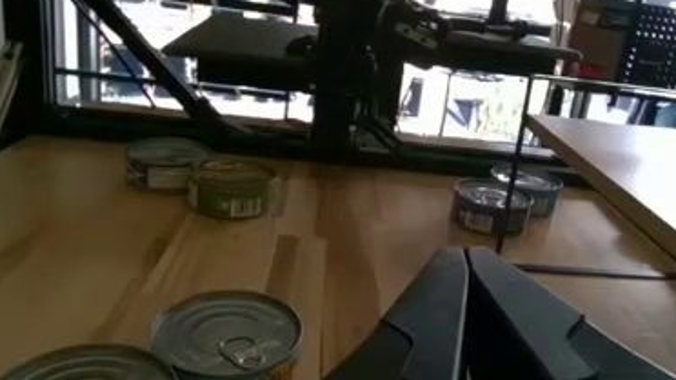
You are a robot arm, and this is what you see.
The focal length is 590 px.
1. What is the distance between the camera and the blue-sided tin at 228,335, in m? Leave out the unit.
0.34
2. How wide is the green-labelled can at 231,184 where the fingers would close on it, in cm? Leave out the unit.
8
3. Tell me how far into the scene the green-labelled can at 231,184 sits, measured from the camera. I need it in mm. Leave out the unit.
553
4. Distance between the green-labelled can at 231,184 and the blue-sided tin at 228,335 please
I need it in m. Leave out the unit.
0.24
